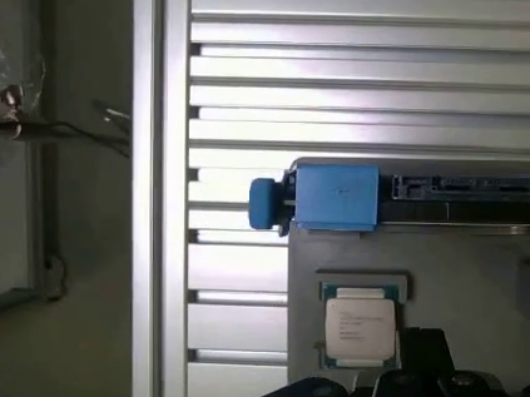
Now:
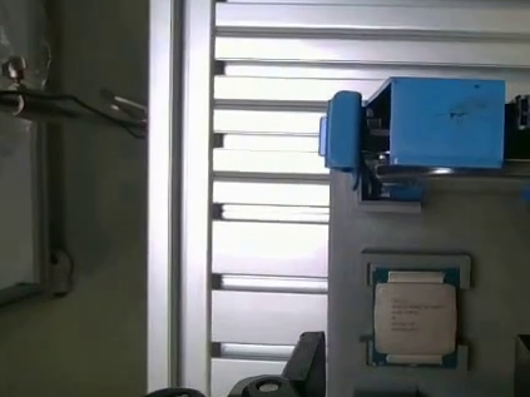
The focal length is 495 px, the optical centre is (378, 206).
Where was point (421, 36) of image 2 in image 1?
[367, 85]
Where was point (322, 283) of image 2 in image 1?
[283, 297]
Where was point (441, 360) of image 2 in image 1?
[383, 363]
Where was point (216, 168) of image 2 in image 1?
[191, 198]
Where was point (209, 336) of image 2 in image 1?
[186, 343]
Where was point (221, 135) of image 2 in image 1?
[196, 170]
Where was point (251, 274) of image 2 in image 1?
[223, 290]
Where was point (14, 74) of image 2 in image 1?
[12, 101]
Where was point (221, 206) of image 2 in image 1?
[196, 231]
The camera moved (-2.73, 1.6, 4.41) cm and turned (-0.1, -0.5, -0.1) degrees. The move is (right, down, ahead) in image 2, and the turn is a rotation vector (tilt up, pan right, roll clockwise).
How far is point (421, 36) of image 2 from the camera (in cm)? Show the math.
In image 1: (367, 85)
Lens distortion: small
With the camera's turn undone = (367, 85) rotated by (0.1, 0.5, 0.1) degrees = (372, 84)
Parallax in x = 372 − 421 = -49 px
Pixels from centre = 372 − 378 = -6 px
Depth = (focal length × move right − pixels from centre × move ahead) / parallax = (495 × (-2.73) − (-6) × 4.41) / (-49) = (-1351.35 − (-26.46)) / (-49) = -1324.89 / (-49) = 27.0 cm
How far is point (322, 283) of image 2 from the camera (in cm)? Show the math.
In image 1: (283, 297)
Lens distortion: small
With the camera's turn undone = (283, 297) rotated by (0.1, 0.5, 0.1) degrees = (287, 296)
Parallax in x = 287 − 322 = -35 px
Pixels from centre = 287 − 378 = -91 px
Depth = (focal length × move right − pixels from centre × move ahead) / parallax = (495 × (-2.73) − (-91) × 4.41) / (-35) = (-1351.35 − (-401.31)) / (-35) = -950.04 / (-35) = 27.1 cm
